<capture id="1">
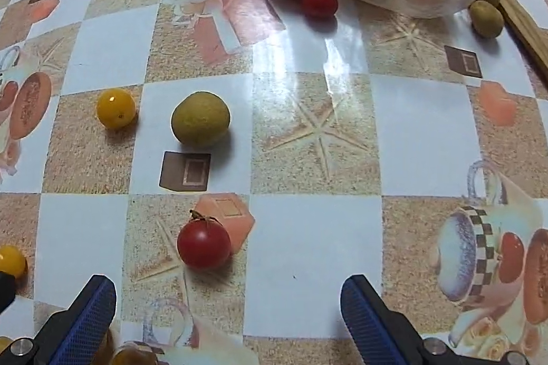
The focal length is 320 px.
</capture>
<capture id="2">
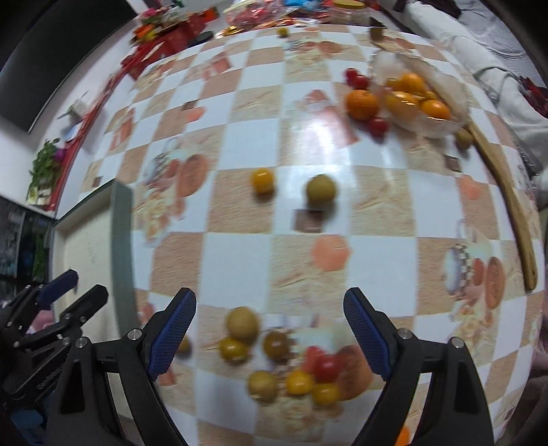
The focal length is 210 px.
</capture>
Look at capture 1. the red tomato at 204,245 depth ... 133 millimeters
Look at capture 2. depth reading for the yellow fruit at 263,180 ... 174 millimeters
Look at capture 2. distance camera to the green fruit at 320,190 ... 154 millimeters
